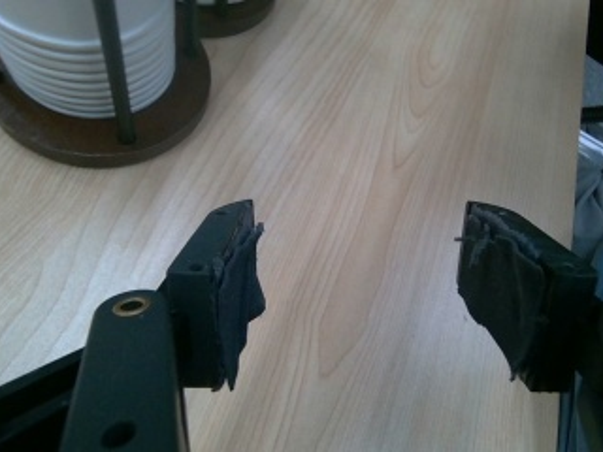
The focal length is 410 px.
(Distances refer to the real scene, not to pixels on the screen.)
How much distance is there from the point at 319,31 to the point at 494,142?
142 millimetres

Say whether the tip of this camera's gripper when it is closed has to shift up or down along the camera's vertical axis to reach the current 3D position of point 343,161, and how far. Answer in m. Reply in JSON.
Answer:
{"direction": "up", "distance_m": 0.040}

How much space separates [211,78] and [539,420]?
256 mm

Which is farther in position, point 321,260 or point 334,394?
point 321,260

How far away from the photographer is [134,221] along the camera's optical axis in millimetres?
193

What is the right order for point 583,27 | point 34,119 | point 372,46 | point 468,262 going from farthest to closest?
point 583,27, point 372,46, point 34,119, point 468,262

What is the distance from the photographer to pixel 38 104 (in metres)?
0.192

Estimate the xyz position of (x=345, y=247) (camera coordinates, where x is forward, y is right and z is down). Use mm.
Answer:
(215, 23, 11)

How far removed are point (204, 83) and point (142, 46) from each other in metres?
0.050

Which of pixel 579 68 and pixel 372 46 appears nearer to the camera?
pixel 372 46

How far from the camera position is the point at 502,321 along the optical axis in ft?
0.285

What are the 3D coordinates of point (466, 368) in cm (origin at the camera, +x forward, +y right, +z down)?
(20.5, 8.4, 7.3)

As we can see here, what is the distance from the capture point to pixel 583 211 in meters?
0.284

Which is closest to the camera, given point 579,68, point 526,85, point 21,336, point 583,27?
point 21,336

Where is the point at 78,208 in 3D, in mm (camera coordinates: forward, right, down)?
(189, -101, -8)

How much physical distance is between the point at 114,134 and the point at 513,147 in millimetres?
250

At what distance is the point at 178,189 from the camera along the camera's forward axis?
0.673 ft

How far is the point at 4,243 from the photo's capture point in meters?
0.176

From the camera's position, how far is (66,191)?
191 millimetres

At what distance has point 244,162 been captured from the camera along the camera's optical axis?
22.1cm

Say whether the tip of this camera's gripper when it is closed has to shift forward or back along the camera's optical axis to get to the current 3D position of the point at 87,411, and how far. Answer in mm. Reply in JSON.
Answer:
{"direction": "back", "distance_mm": 60}

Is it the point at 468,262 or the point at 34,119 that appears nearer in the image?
the point at 468,262

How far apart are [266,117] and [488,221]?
16.7 centimetres

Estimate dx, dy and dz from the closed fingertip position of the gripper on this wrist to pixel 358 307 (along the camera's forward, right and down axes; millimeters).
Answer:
(92, 14, 39)

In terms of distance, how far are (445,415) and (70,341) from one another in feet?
0.557

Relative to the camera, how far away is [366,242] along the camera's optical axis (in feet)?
0.720

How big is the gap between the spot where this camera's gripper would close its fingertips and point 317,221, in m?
0.107
